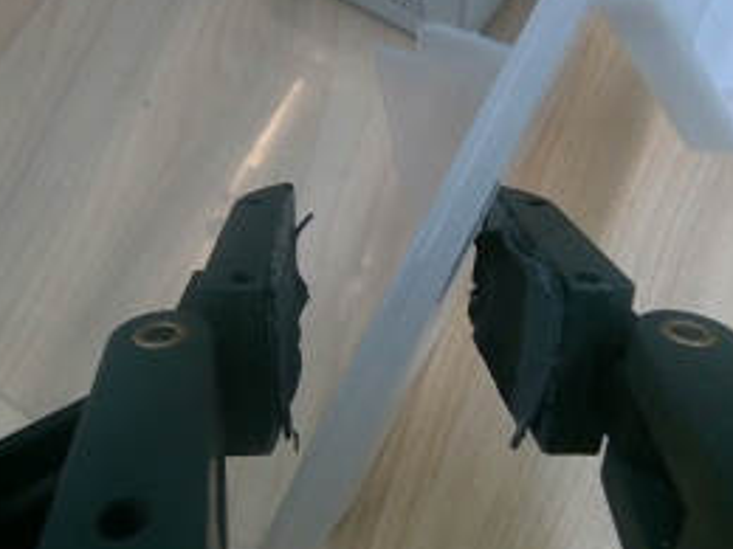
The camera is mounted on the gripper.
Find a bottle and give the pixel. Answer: I can't find the bottle in this picture.
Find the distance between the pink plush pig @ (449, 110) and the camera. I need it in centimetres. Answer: I can't see the pink plush pig here.
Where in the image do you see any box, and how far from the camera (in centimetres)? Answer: (429, 266), 7.8 centimetres
